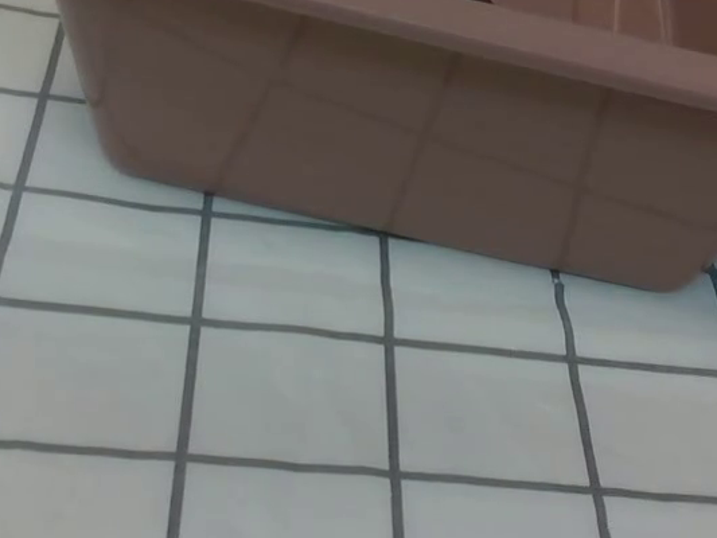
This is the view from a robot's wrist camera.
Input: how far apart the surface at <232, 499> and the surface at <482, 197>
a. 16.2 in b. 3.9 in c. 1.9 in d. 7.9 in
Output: b.
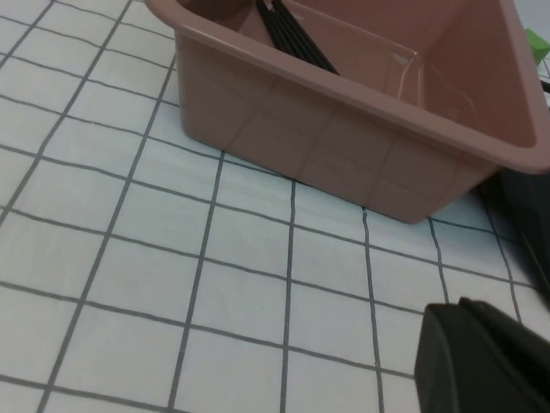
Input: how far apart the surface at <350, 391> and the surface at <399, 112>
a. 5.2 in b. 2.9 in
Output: a.
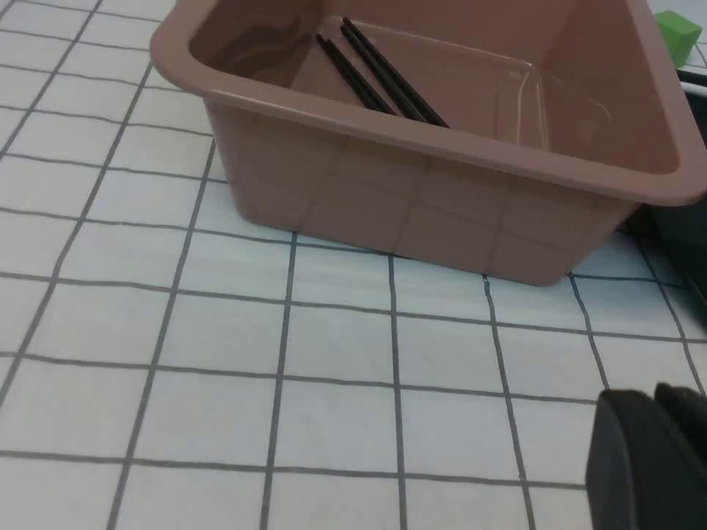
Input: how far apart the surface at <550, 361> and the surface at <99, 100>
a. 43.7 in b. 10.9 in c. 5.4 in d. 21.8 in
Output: b.
